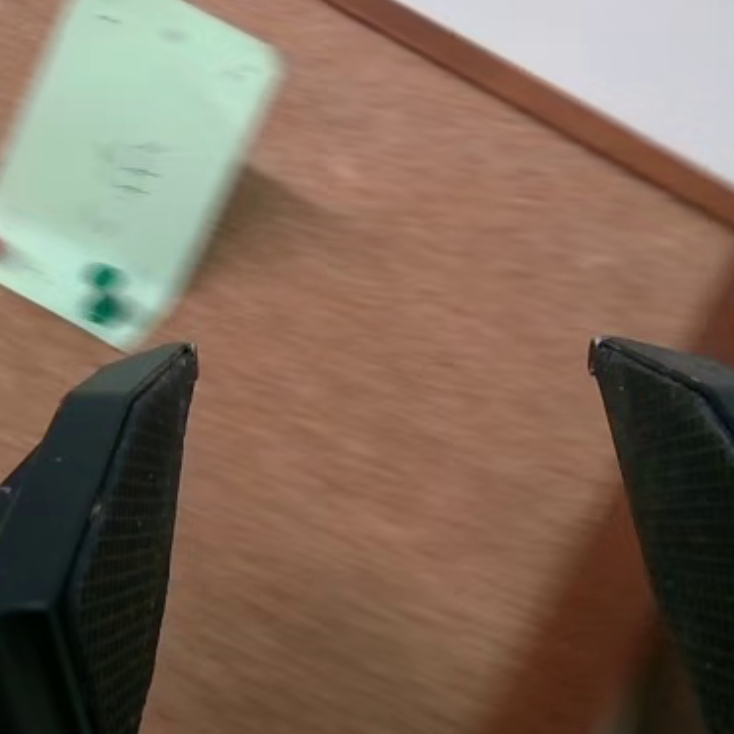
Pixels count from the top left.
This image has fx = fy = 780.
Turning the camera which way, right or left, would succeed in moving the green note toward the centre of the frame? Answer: left
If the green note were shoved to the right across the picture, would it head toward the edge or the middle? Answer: the middle
